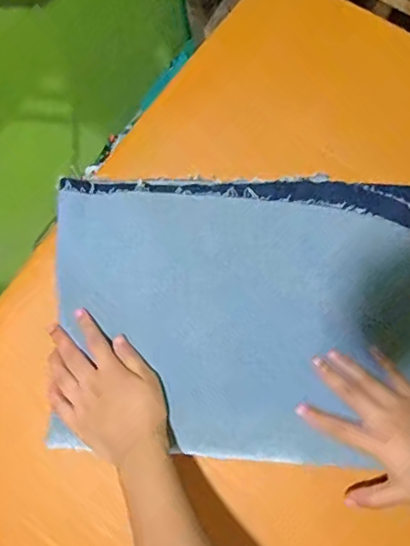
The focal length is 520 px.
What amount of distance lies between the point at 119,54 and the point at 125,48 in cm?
1.6

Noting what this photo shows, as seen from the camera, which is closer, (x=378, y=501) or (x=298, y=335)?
(x=378, y=501)

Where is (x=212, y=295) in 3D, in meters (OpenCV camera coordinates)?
(0.008, 0.023, 0.519)

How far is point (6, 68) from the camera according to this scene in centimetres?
89.6

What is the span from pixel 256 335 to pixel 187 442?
0.120 meters

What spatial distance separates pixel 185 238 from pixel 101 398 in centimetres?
17.0

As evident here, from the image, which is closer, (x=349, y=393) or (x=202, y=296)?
(x=349, y=393)

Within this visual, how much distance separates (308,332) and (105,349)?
7.72 inches

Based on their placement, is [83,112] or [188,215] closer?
[188,215]

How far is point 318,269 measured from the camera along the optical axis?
19.97 inches

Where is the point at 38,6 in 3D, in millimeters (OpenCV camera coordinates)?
(-276, -445, 876)

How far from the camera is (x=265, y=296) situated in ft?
1.693

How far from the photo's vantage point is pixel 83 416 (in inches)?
18.64

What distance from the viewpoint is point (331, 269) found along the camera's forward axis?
50.6cm

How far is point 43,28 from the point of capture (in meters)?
0.904

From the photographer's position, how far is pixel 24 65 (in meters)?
0.917

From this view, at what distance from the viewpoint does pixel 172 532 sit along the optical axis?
38.1 centimetres

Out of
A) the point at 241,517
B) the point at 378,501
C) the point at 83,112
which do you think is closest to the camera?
the point at 378,501

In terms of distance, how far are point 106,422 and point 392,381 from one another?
0.261 metres

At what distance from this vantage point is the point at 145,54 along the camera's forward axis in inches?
43.88

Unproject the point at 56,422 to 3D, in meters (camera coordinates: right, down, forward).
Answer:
(-0.140, 0.141, 0.506)

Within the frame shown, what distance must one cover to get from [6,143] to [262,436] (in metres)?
0.731

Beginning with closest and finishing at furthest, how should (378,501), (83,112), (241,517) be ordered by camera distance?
(378,501), (241,517), (83,112)
